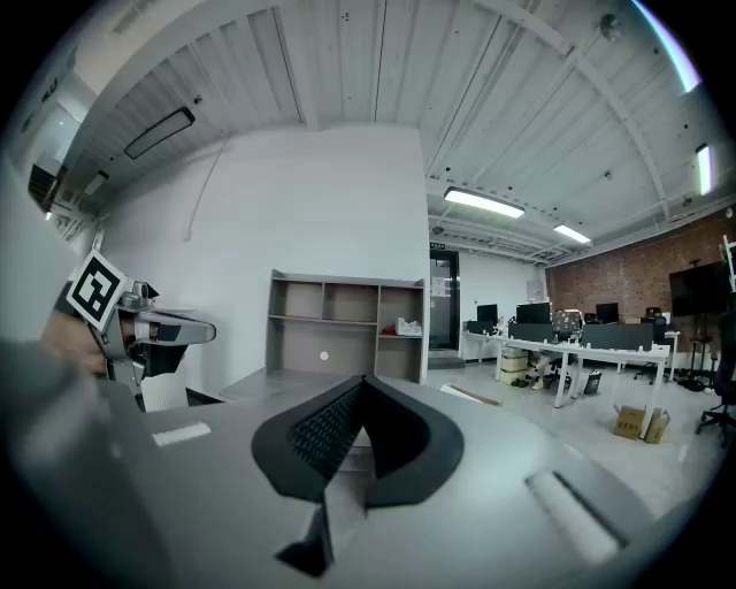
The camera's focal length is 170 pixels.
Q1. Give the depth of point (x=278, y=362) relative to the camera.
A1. Roughly 96.8 cm from the viewpoint.

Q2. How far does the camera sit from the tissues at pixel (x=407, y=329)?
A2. Somewhere near 91.2 cm.

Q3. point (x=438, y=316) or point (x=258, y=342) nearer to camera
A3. Point (x=258, y=342), I think.

